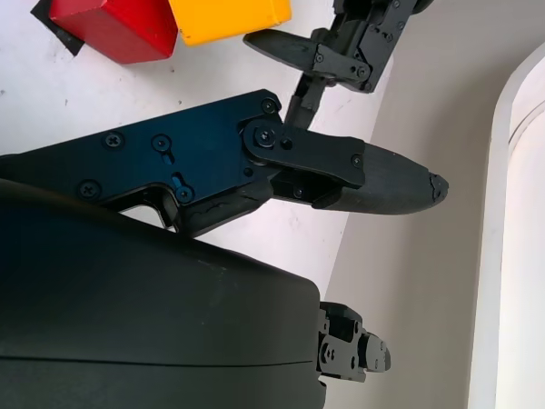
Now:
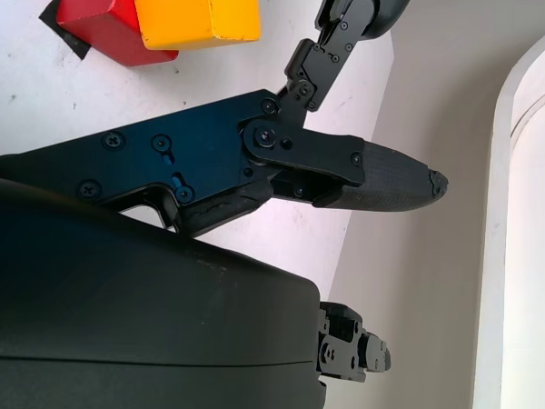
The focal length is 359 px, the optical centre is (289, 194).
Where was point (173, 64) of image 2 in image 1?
[169, 63]
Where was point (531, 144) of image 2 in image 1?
[529, 151]
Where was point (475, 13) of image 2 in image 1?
[475, 18]
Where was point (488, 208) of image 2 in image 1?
[485, 214]
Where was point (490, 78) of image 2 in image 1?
[489, 84]
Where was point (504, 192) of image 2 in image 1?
[501, 198]
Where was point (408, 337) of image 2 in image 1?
[402, 342]
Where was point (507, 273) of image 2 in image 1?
[503, 279]
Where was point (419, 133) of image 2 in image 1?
[417, 137]
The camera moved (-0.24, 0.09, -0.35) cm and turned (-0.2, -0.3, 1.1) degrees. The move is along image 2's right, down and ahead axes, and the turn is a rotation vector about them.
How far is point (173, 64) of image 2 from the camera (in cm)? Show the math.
Same point in image 1: (169, 63)
Lens distortion: small
Without the rotation = (169, 63) rotated by (0.2, 0.3, -1.1) degrees = (168, 64)
Parallax in x = 168 − 173 = -5 px, too small to triangulate
Estimated depth ≈ 28.8 cm
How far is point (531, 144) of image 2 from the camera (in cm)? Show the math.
Same point in image 1: (529, 151)
Lens distortion: small
Without the rotation = (529, 151) rotated by (0.2, 0.3, -1.1) degrees = (531, 145)
Parallax in y = 145 − 144 = 1 px, too small to triangulate
Estimated depth ≈ 93.5 cm
